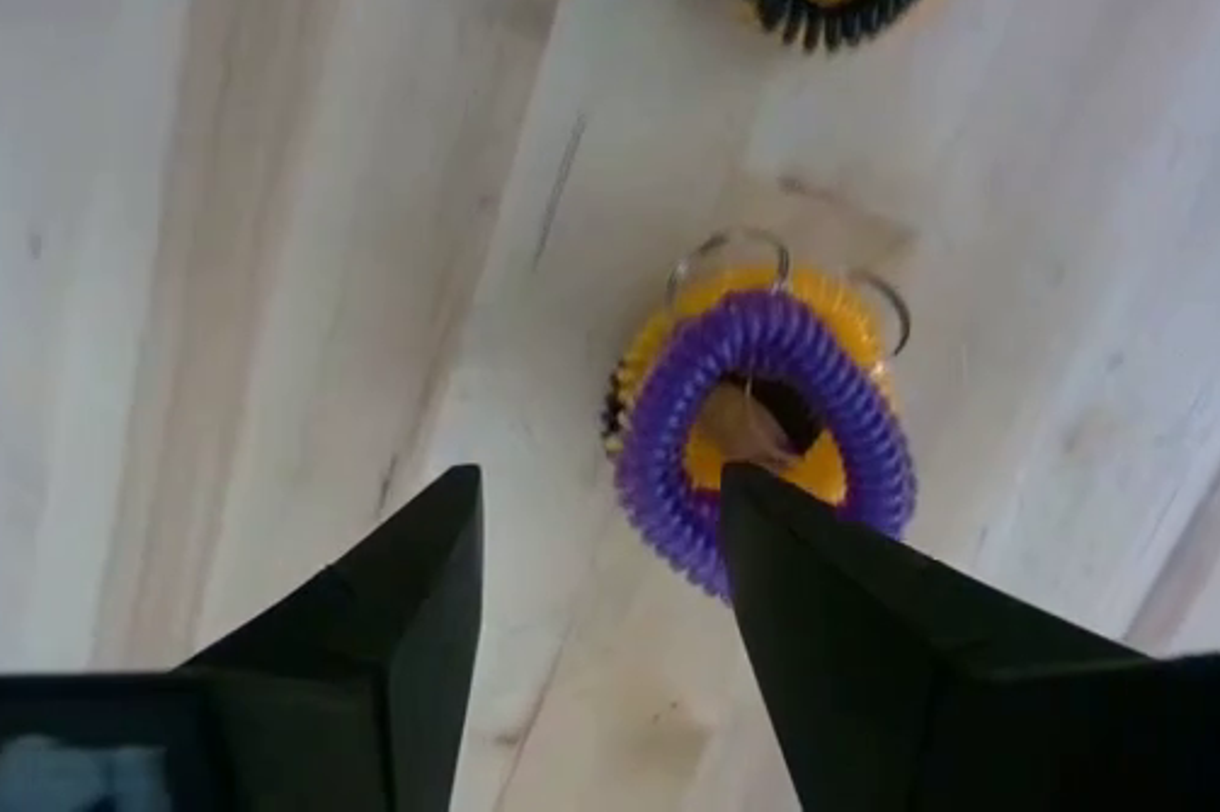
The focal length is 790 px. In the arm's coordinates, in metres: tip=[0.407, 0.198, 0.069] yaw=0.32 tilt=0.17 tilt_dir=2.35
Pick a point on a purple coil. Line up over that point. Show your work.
Purple coil: at (765, 435)
Where the gripper would land: (613, 394)
Offset right in the picture: about 0.028 m
Offset up in the picture: about 0.000 m
Picture right, in the arm's axes = (cos(yaw), sin(yaw)) = (cos(0.32), sin(0.32)) = (0.949, 0.315)
Picture up, in the arm's axes = (-sin(yaw), cos(yaw)) = (-0.315, 0.949)
Move = offset right * picture right + offset up * picture up = 0.028 * (0.949, 0.315) + 0.000 * (-0.315, 0.949) = (0.027, 0.009) m
Target = tip + move = (0.407, 0.198) + (0.027, 0.009) = (0.434, 0.207) m
Distance to move = sqrt(0.027^2 + 0.009^2) = 0.028 m
Already lined up (within 0.02 m)? 0.028 >= 0.02, so no
